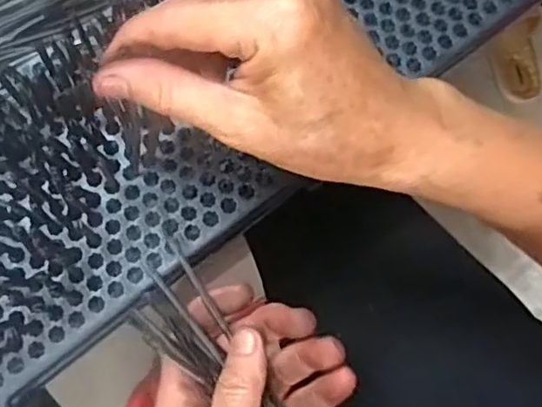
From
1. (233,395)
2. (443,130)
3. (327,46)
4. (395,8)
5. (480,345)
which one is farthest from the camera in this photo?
(480,345)

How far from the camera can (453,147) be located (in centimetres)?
24.2

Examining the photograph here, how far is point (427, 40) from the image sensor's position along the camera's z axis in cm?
35.0

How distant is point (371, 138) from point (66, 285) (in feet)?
0.549

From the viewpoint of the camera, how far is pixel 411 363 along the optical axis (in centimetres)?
44.5

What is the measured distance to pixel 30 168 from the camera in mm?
307

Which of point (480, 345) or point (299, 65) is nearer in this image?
point (299, 65)

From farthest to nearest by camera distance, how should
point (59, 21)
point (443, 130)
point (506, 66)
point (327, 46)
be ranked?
point (506, 66)
point (59, 21)
point (443, 130)
point (327, 46)

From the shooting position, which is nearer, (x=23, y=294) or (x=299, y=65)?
(x=299, y=65)

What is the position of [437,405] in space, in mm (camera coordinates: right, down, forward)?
(104, 128, 434)

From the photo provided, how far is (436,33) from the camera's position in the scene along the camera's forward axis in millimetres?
352

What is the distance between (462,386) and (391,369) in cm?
4.4

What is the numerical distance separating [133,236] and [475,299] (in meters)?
0.267

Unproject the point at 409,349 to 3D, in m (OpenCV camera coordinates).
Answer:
(0.091, 0.097, 0.448)

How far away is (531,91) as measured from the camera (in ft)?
3.684

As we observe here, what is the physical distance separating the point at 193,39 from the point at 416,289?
30.3 cm

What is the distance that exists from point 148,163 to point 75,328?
0.089 metres

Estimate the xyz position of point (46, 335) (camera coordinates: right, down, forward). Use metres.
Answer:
(-0.110, 0.064, 0.296)

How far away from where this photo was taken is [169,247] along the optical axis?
30.9 cm

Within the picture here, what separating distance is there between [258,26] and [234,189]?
0.129 meters

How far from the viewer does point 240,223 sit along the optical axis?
0.322 m

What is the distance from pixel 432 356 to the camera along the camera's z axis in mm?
446
